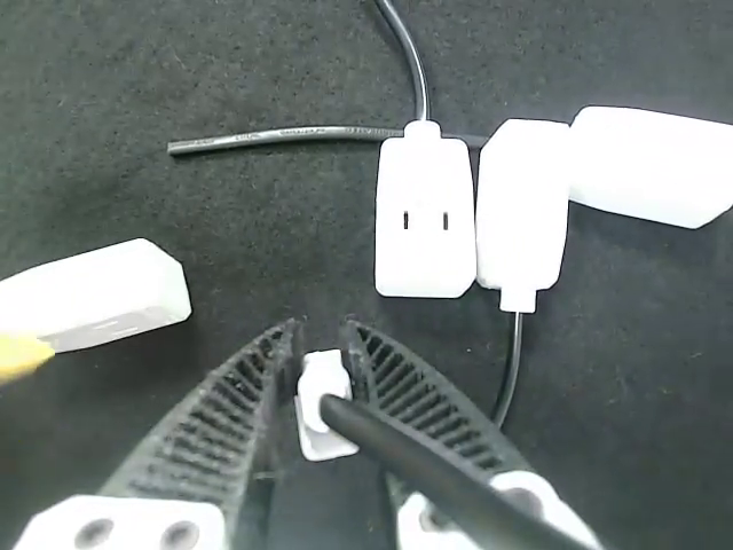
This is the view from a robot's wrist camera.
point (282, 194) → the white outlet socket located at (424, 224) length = 5.3cm
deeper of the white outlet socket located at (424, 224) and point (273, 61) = point (273, 61)
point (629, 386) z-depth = 16.6cm
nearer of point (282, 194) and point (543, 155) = point (543, 155)
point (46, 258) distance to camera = 17.5cm
